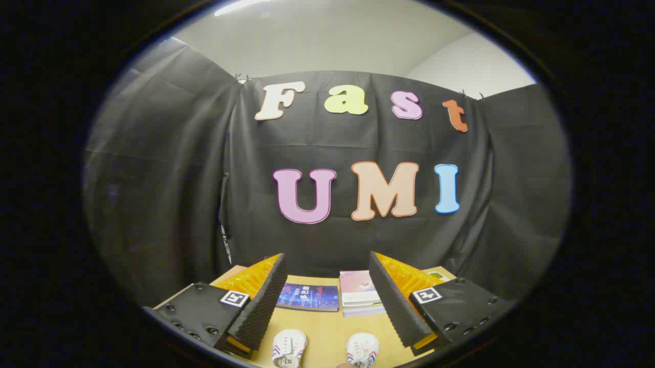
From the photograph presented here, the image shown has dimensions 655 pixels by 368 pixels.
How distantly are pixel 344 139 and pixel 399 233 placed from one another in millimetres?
629

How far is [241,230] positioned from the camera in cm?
82.0

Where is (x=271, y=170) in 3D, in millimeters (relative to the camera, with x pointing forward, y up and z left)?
(825, 117, 309)

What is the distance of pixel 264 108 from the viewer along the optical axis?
2.642 ft

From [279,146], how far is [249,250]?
69.9 cm

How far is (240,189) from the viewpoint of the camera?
82.1cm

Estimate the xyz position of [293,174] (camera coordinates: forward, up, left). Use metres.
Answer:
(0.820, 0.096, 0.186)

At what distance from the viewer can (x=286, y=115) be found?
2.640ft

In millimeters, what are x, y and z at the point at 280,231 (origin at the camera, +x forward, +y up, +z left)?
(842, -251, 272)

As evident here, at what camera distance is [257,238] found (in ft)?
2.777

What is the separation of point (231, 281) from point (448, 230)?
105.3 cm

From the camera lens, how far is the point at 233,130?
0.790 meters

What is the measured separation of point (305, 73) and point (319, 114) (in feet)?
1.270

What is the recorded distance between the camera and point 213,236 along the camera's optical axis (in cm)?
67.1

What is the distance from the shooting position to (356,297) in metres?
0.494

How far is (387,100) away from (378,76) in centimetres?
22.7

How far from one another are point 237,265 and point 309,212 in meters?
0.582

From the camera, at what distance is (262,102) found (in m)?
0.804
